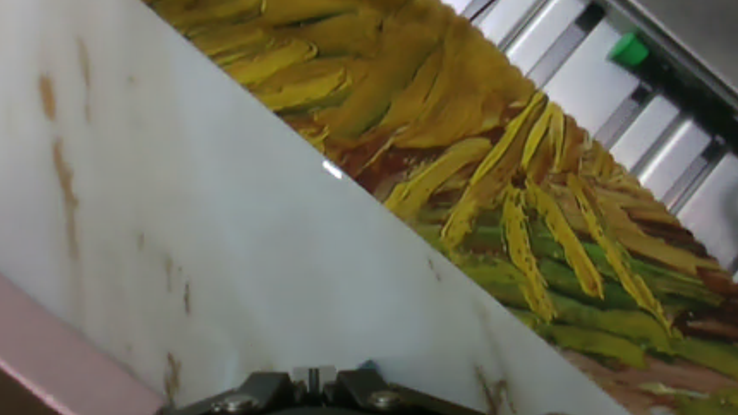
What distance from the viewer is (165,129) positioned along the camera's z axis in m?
0.334

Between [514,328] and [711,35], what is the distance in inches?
5.94

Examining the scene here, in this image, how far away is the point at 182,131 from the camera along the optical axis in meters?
0.335

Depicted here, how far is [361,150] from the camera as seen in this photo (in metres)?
0.339

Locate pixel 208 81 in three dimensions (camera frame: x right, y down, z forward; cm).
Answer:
(-7.1, -5.5, 33.5)

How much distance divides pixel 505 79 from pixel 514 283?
0.089m

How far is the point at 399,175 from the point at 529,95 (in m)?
0.067

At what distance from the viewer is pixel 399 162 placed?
1.117 ft

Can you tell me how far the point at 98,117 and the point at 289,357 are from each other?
13.4cm

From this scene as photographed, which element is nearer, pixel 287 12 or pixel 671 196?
pixel 287 12

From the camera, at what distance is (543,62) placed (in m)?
0.347

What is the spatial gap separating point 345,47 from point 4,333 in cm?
17.7

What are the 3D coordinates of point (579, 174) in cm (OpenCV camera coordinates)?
(9.2, -1.5, 34.4)

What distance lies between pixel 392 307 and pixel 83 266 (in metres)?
0.135

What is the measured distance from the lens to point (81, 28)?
331mm

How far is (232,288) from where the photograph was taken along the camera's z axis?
0.335 m

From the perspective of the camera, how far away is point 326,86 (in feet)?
1.108

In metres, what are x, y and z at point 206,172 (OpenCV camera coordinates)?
(-0.071, -0.015, 0.335)

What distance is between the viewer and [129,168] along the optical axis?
333mm
